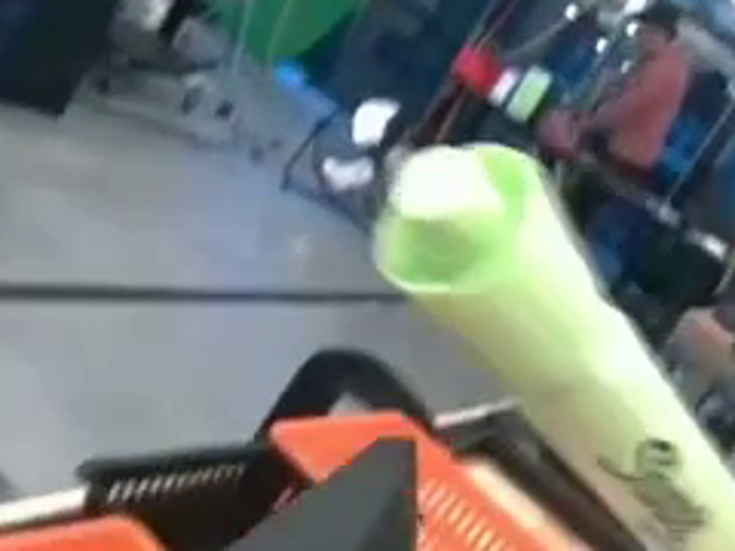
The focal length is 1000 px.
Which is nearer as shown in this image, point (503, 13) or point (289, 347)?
point (289, 347)

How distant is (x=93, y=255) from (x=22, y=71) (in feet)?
3.223

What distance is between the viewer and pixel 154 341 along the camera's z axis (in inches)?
100.68

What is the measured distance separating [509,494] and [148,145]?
342.0 cm

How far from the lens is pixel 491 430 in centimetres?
70.8

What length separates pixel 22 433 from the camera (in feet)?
6.390

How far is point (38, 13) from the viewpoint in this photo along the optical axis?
337.0 cm

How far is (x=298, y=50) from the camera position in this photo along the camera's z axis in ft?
15.900

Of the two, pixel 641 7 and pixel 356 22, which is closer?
pixel 641 7

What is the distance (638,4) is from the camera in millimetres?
4234

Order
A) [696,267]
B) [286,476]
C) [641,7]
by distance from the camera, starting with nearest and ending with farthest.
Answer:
[286,476] < [696,267] < [641,7]

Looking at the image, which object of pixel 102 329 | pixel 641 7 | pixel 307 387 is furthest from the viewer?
pixel 641 7

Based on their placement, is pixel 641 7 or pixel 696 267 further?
pixel 641 7

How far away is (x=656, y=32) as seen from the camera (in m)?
4.184

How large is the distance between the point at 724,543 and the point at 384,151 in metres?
4.315

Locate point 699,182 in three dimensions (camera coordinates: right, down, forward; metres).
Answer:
(1.405, -0.396, 4.054)

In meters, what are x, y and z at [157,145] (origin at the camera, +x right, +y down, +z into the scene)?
(-0.783, -0.495, 3.971)

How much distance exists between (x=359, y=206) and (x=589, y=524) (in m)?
3.781

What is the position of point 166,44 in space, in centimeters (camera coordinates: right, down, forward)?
(-84.6, -99.8, 449.8)

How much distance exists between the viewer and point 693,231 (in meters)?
3.954

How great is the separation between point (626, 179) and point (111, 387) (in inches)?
102.42

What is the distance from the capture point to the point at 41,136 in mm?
3410

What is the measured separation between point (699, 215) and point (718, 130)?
14.55 inches
